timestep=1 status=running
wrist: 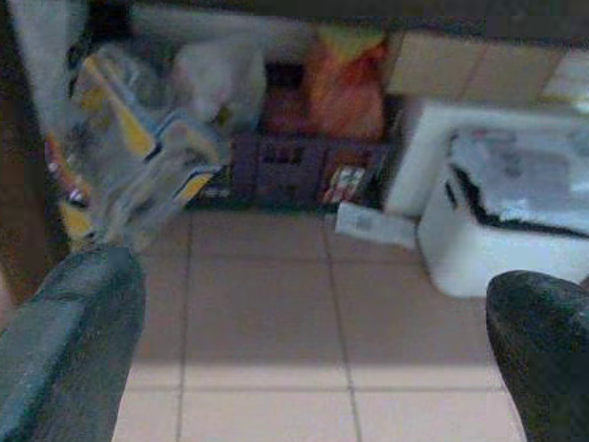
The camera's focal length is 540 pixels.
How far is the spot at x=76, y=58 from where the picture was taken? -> Approximately 88.3 centimetres.
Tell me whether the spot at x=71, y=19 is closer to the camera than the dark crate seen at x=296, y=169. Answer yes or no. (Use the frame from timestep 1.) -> Yes.
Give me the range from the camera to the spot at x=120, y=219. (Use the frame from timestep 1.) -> Approximately 85.7 centimetres.
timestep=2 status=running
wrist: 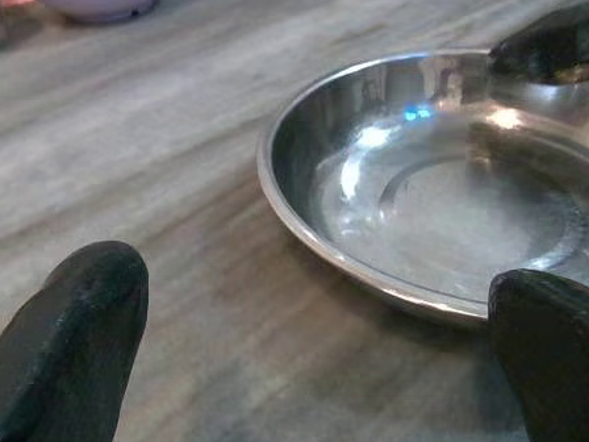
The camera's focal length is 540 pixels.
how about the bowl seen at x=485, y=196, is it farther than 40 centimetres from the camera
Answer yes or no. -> No.
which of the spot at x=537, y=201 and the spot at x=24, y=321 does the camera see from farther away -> The spot at x=537, y=201.
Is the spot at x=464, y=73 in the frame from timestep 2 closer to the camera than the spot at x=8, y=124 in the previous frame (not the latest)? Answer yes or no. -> Yes.
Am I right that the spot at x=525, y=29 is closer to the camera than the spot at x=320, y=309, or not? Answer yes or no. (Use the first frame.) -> Yes.
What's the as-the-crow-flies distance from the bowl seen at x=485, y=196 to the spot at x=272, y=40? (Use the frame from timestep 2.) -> Approximately 18.2 centimetres.
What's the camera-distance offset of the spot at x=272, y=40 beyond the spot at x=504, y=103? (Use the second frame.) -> Approximately 9.8 centimetres.
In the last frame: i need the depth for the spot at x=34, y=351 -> Approximately 6.2 centimetres.
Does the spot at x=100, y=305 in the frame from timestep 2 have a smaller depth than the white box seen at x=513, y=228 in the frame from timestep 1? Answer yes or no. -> Yes.
